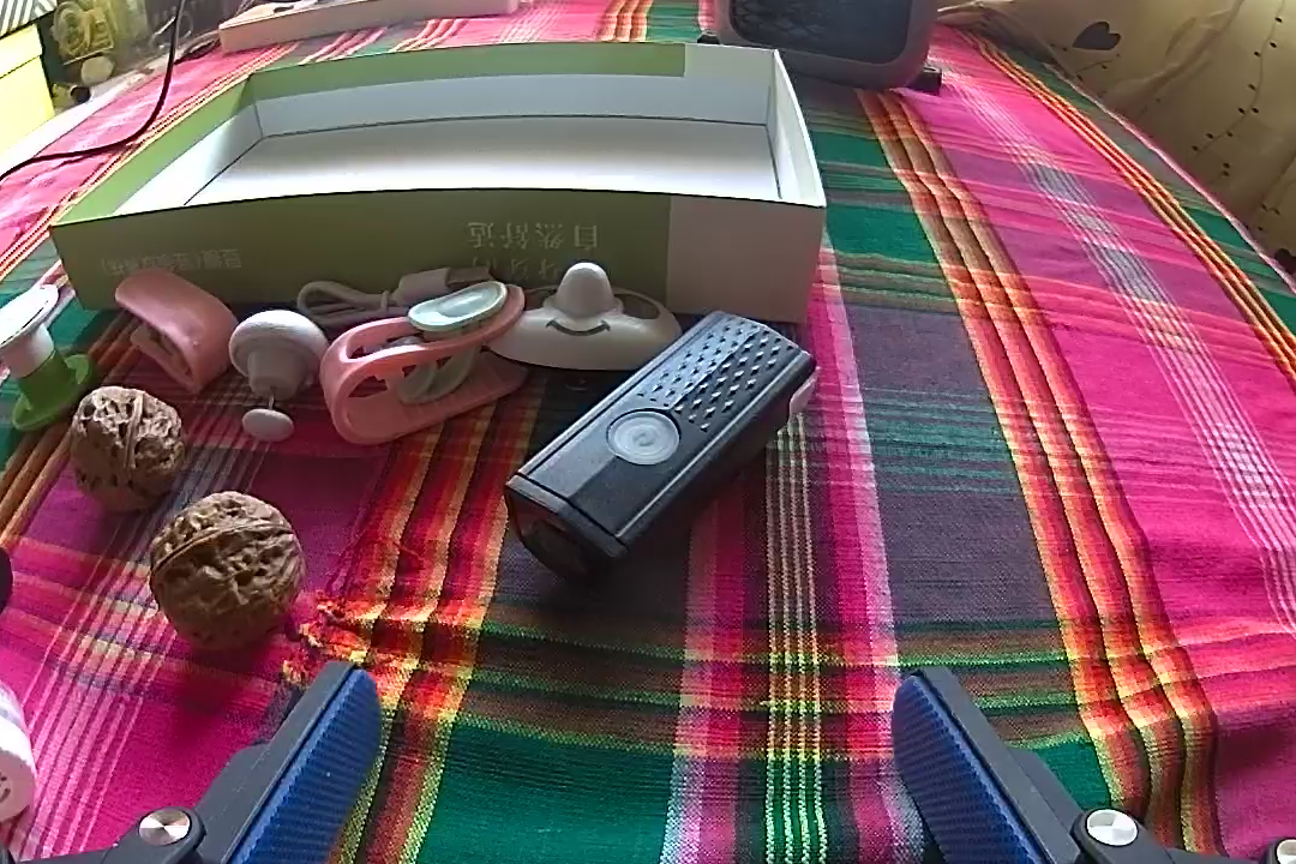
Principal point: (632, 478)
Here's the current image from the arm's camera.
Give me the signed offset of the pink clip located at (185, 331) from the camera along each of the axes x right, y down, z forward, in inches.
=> (-4.4, -1.5, 6.3)
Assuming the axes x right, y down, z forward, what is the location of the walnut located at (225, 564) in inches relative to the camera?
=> (-2.7, 0.6, 4.5)
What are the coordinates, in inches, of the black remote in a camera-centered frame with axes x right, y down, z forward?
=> (0.0, 0.0, 4.9)
